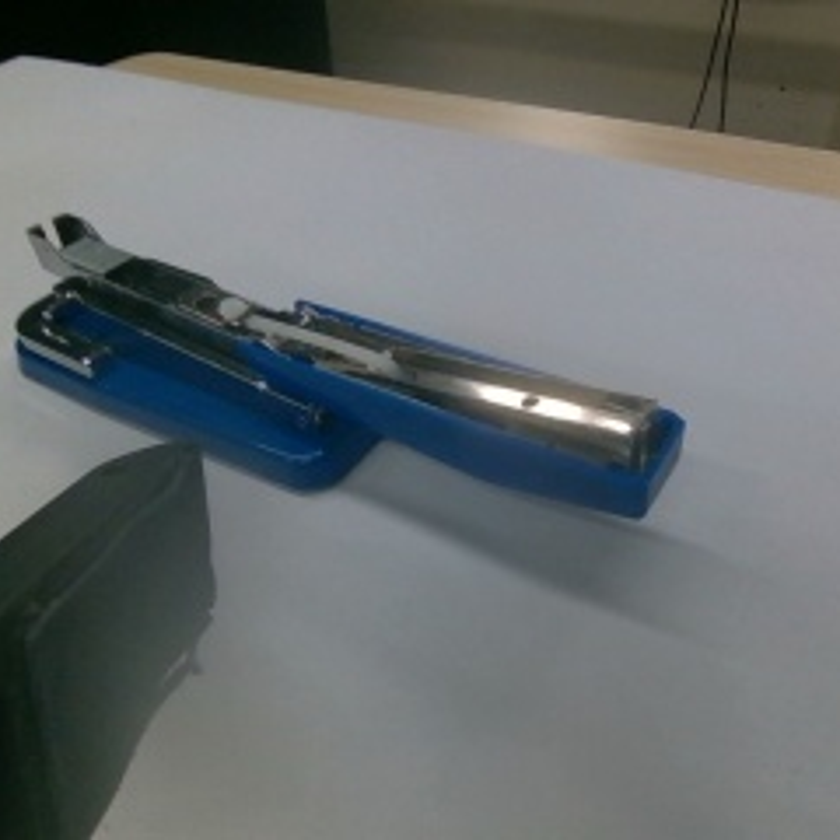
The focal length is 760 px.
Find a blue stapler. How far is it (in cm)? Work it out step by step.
Pixel: (281, 386)
Endpoints: (307, 489), (361, 319)
Size in the image = sqrt((361 - 307)^2 + (489 - 319)^2) = 178 px
Real size: about 4.7 cm
Distance = focal length * real size / size in the image = 760 * 4.7 / 178 = 20.1 cm
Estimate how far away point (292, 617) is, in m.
0.172
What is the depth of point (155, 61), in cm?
58.3
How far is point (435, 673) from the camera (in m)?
0.160
